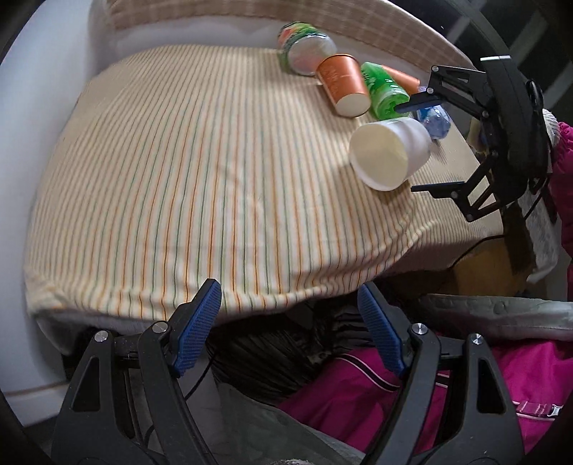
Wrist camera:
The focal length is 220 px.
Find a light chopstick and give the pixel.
I don't see any light chopstick in this image.
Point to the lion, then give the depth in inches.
I can't spot any lion.
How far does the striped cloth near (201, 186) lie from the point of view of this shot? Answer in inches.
About 7.3 in.
